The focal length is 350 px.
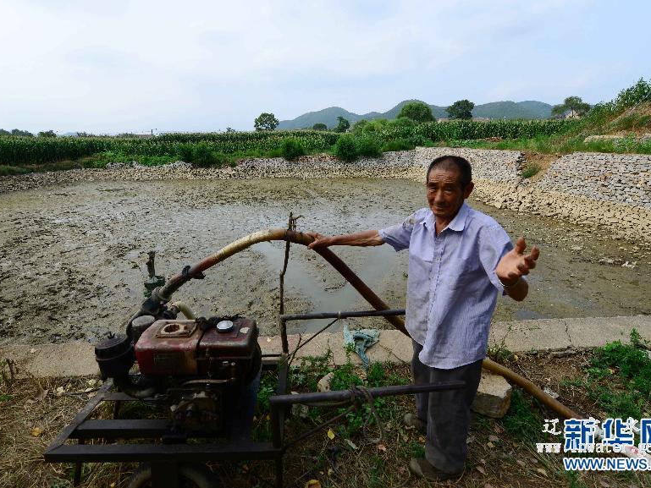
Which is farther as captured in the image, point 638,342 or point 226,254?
point 638,342

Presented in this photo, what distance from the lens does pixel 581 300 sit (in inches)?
239

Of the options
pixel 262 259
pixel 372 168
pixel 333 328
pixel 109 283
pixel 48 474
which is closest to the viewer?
pixel 48 474

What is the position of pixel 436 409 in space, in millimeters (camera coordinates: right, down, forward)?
(667, 1001, 2134)

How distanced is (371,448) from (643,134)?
72.0 ft

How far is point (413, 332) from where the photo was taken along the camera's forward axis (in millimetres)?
2255

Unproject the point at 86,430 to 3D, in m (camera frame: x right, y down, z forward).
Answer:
(-1.49, 1.16, 2.14)

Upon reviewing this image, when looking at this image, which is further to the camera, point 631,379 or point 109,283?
point 109,283

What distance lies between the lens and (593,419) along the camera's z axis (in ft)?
8.57

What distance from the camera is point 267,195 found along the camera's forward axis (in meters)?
16.4

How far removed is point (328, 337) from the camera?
3.77 metres

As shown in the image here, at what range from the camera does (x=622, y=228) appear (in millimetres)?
10103

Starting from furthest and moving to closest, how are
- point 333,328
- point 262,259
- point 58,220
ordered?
point 58,220, point 262,259, point 333,328

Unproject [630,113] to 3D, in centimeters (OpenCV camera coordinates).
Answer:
(1675, -718, 1975)

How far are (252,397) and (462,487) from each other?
148 centimetres

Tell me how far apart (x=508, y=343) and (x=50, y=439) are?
408cm

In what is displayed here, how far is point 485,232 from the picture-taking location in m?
1.84

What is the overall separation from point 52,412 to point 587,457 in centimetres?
409

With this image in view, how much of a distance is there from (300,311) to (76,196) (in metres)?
15.3

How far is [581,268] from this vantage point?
749cm

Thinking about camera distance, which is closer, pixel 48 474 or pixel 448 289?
pixel 448 289

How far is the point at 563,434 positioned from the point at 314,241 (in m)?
2.35

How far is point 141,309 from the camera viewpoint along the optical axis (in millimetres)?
2571
